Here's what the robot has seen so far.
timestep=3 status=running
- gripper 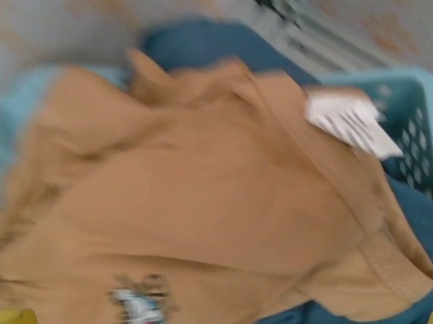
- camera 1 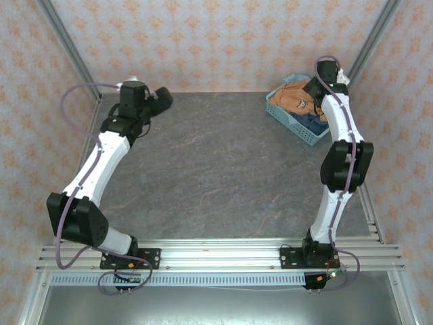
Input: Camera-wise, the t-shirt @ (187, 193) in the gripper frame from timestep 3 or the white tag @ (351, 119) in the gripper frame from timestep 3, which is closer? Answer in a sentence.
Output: That would be the white tag.
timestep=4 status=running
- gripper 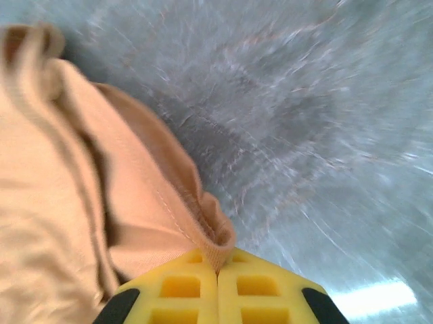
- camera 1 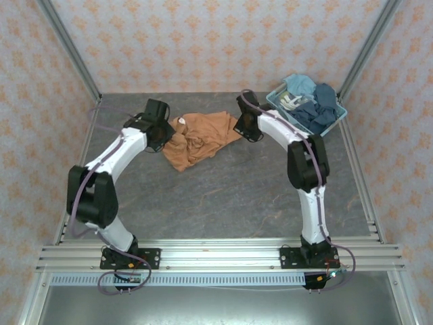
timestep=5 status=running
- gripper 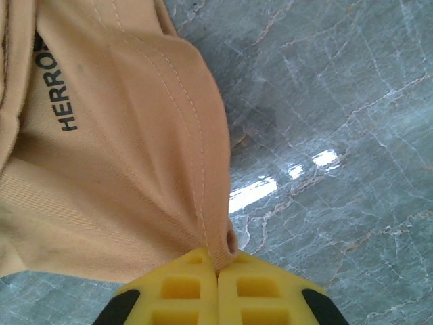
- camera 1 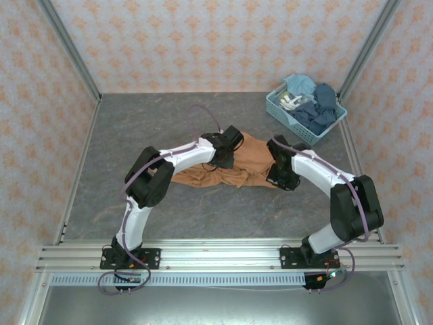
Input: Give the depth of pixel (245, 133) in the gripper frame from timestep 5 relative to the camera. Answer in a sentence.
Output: The depth is 0.119 m.
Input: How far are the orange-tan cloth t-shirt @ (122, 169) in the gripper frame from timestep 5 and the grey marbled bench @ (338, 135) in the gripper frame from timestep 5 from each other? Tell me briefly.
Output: Close to 0.099 m.
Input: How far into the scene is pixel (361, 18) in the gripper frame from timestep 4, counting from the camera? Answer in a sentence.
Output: It's about 0.116 m away.
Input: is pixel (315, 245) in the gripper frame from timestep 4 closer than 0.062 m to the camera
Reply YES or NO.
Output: NO.
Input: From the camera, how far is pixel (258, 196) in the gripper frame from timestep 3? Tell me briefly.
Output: 0.156 m, roughly.
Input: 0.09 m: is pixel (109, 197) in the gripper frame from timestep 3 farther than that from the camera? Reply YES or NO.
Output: YES.
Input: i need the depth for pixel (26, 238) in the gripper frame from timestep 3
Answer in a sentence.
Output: Pixel (26, 238) in the gripper frame from timestep 3 sits about 0.226 m away.
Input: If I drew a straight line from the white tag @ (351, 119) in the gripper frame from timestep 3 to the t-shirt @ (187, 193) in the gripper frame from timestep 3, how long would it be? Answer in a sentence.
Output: It comes to 0.074 m.
